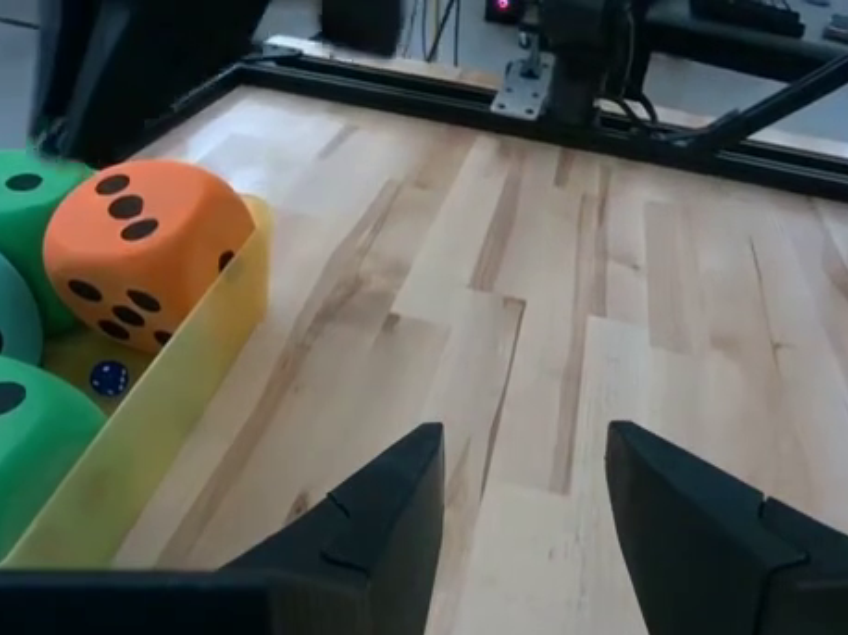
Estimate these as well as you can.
<question>Compared to 50mm, is the orange die wider?
A) Yes B) No</question>
<answer>A</answer>
<question>At what distance from the camera does the orange die appear?
A) 295mm B) 189mm</question>
<answer>A</answer>
